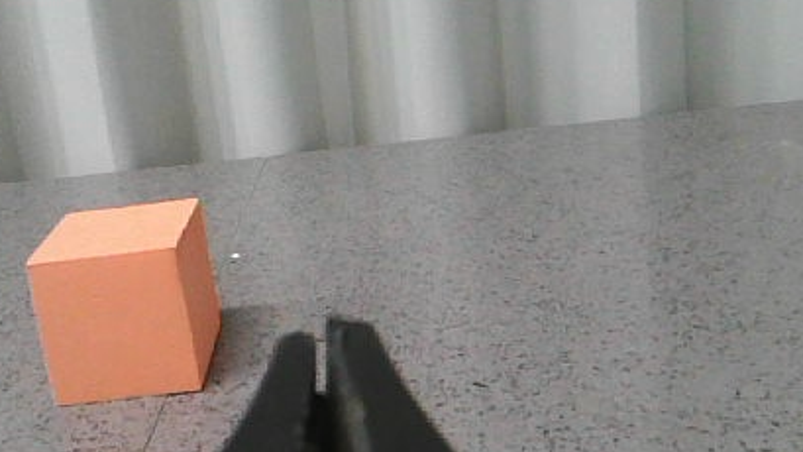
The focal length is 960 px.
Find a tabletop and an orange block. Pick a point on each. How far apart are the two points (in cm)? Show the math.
Tabletop: pixel (179, 443), depth ≈ 35.4 cm
Orange block: pixel (126, 299), depth ≈ 38.2 cm
Gap in the image plane ≈ 5.3 cm
Depth gap = 38.2 − 35.4 = 2.8 cm
Distance = √(gap in the image plane² + depth gap²) = √(5.3² + 2.8²) = 6.0 cm
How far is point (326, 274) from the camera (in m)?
0.487
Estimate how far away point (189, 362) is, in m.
0.388
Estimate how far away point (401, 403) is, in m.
0.093
